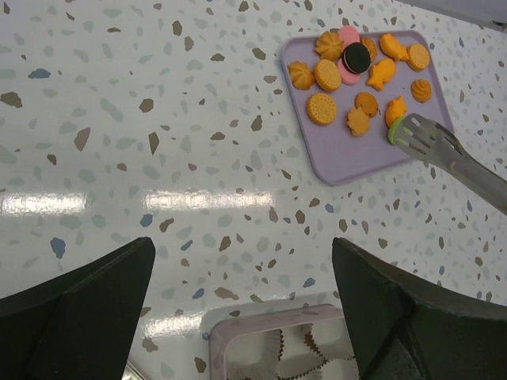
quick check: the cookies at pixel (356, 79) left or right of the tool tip I'm going with right.
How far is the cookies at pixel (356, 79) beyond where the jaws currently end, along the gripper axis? That'd be 36.9 cm.
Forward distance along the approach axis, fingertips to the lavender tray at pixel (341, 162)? Around 25.5 cm forward.
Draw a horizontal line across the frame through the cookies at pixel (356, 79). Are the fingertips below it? Yes.
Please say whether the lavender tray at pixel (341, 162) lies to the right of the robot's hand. Yes
